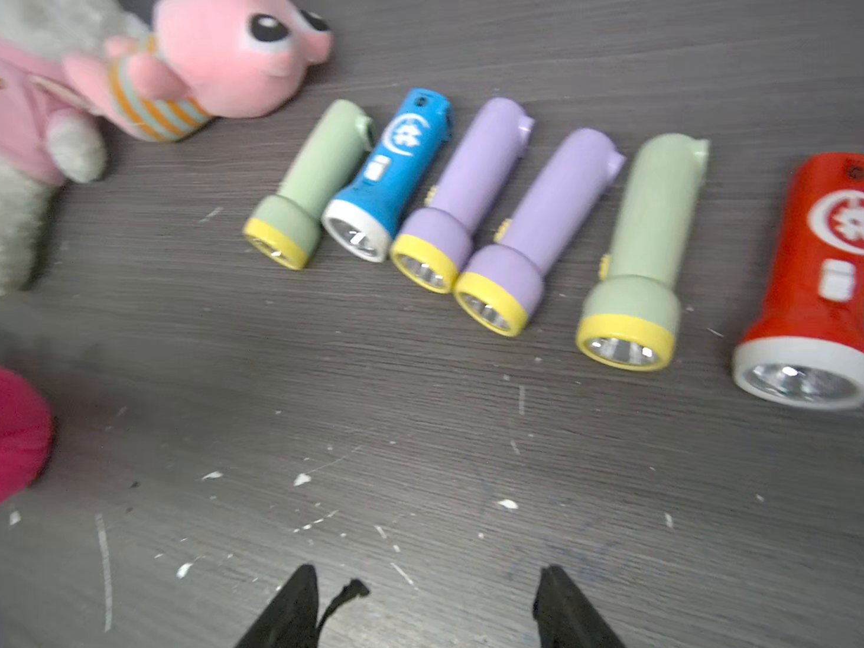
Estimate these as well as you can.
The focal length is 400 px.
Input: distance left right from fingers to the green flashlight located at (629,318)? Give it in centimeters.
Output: Maybe 9.0 cm right.
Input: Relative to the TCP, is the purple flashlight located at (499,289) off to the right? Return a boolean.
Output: True
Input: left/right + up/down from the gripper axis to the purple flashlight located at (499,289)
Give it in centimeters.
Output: Go 3.2 cm right and 2.4 cm up.
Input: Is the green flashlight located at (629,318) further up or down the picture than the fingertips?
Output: In the picture, the green flashlight located at (629,318) appears further up.
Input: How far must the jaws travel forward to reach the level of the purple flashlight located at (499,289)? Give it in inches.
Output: Close to 5.6 in.
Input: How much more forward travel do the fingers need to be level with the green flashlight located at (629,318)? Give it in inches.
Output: About 4.5 in along the axis.
